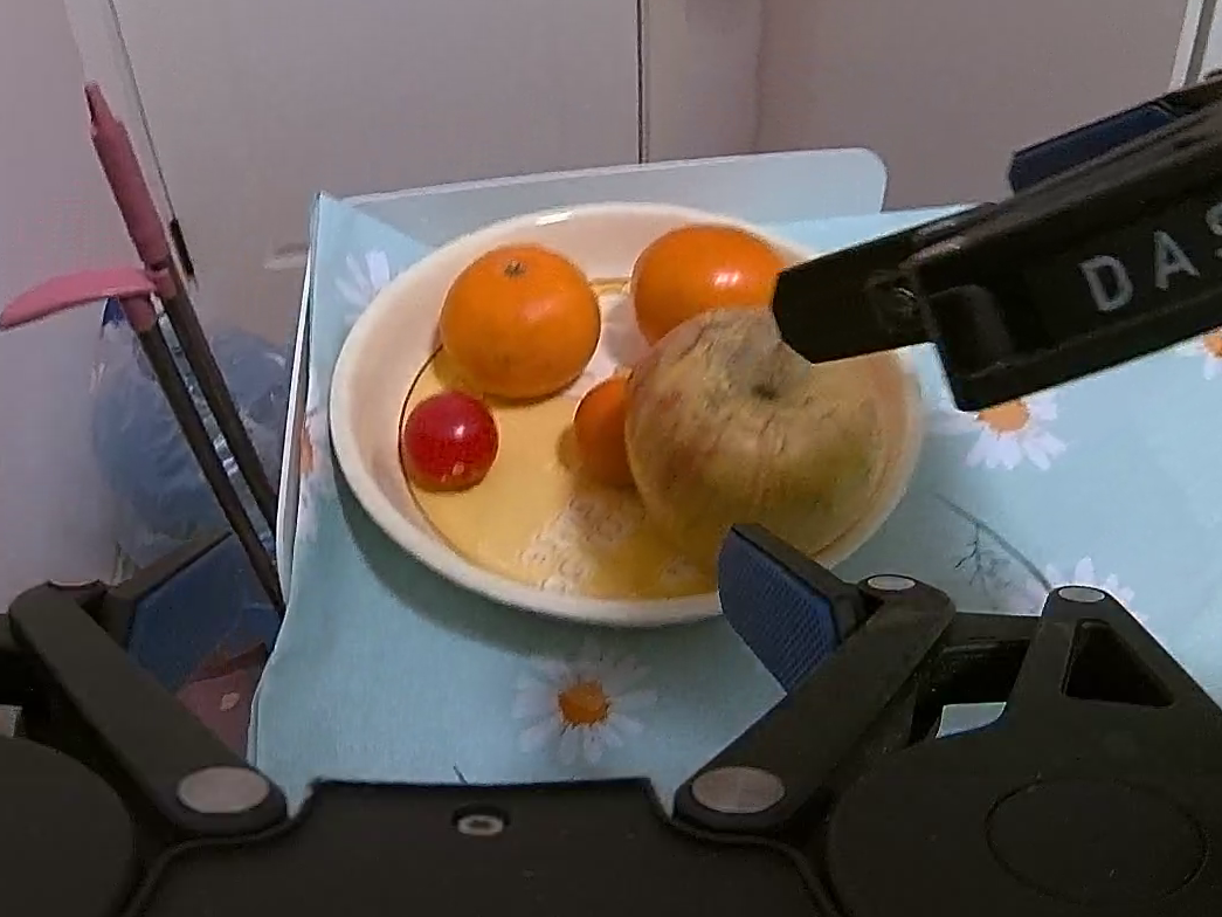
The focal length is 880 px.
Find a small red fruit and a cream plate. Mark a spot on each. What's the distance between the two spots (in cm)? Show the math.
Small red fruit: at (449, 436), depth ~ 28.2 cm
Cream plate: at (391, 340), depth ~ 32.4 cm
Gap in the image plane ~ 3.9 cm
Depth gap = 32.4 - 28.2 = 4.2 cm
Total distance = sqrt(gap in the image plane**2 + depth gap**2) = sqrt(3.9**2 + 4.2**2) = 5.7 cm
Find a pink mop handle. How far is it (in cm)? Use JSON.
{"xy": [118, 161], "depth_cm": 44.9}
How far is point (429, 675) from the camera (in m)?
0.244
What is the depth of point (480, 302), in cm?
30.6
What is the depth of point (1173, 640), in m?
0.211
